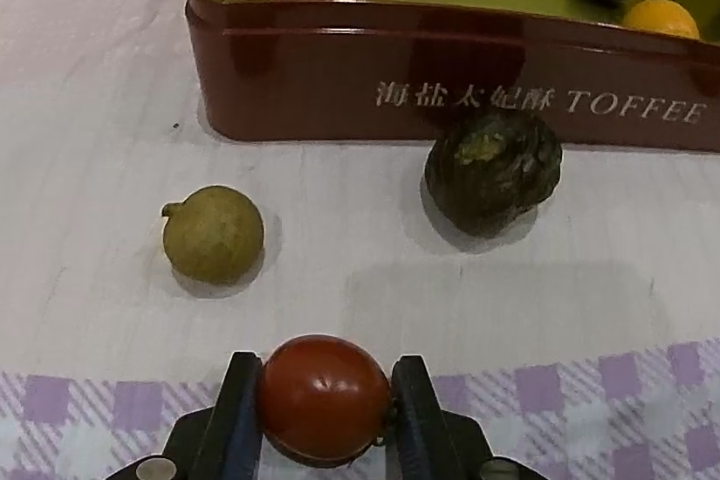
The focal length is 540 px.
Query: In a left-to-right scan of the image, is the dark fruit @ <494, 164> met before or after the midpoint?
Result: after
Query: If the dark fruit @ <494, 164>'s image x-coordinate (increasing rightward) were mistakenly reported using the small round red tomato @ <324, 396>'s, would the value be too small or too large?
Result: too small
